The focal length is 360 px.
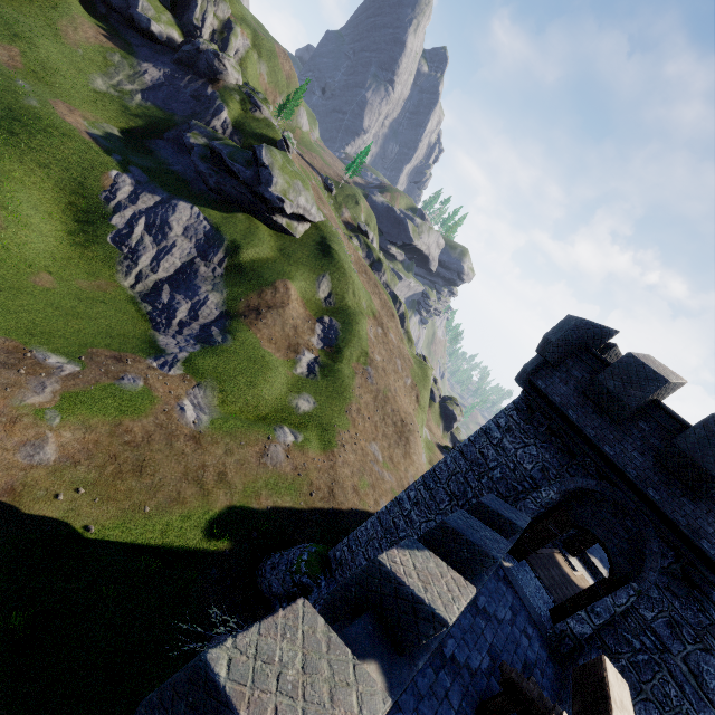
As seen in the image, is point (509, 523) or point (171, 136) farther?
point (171, 136)

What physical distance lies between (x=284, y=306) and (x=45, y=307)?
63.6 feet

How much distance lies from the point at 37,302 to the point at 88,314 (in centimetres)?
301

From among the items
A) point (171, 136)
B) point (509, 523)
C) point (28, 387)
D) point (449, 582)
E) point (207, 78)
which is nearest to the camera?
point (449, 582)

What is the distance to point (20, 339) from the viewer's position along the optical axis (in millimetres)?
21156

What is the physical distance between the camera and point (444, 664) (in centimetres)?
709

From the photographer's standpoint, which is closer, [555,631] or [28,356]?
[555,631]

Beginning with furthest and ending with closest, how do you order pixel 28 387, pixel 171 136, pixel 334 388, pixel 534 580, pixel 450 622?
1. pixel 171 136
2. pixel 334 388
3. pixel 28 387
4. pixel 534 580
5. pixel 450 622

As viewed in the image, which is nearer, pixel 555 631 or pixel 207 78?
pixel 555 631

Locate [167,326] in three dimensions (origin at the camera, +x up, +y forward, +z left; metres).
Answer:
(2.66, 31.00, 16.52)

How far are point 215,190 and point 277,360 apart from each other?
23256 mm

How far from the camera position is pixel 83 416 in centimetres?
1808

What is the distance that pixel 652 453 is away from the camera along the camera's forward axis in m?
10.3

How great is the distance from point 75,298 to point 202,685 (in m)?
32.8

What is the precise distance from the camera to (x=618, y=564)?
11156mm

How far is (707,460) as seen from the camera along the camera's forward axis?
9141 millimetres

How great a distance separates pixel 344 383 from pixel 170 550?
72.3ft

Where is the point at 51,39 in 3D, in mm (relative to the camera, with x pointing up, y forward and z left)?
(35479, 39906, 34107)

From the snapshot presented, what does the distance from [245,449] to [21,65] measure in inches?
1805

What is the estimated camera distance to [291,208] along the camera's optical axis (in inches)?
1661

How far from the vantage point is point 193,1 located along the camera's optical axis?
173 feet

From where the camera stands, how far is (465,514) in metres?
8.83

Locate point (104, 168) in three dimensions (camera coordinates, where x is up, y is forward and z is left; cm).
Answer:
(1862, 3516, 2488)
